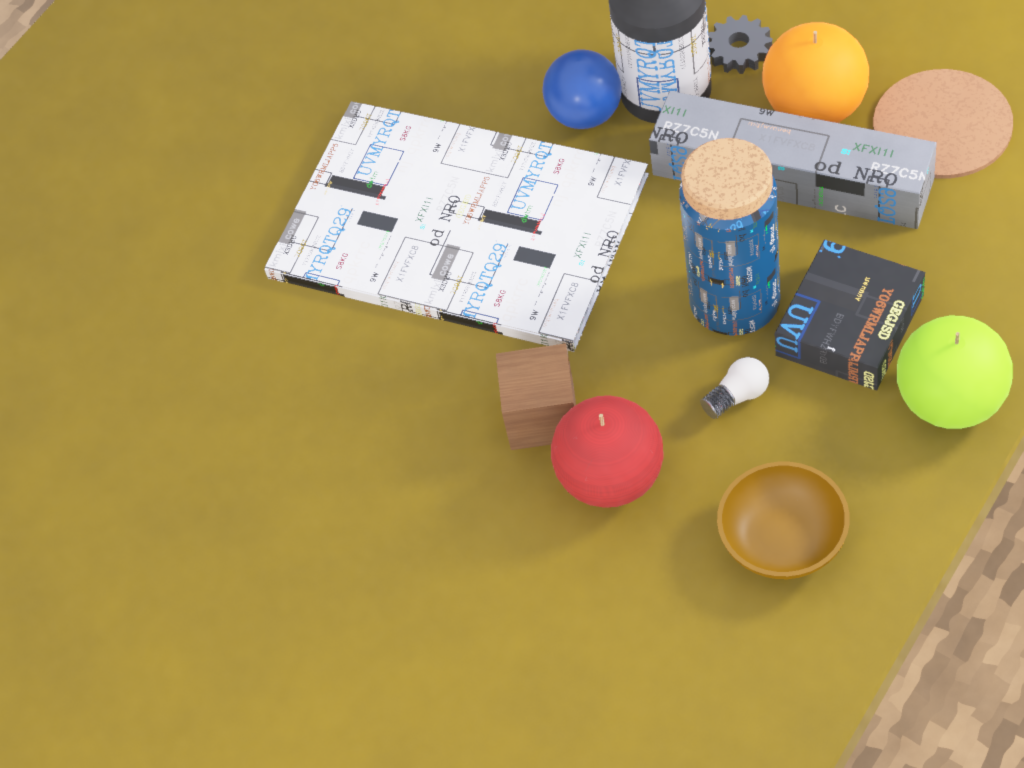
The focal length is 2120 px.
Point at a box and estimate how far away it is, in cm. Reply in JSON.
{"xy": [806, 157], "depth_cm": 145.2}
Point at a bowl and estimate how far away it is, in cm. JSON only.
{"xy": [783, 520], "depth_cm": 134.2}
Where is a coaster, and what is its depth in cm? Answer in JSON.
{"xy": [949, 118], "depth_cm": 150.2}
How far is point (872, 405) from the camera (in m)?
1.385
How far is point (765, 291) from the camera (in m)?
1.392
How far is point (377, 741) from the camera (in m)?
1.299
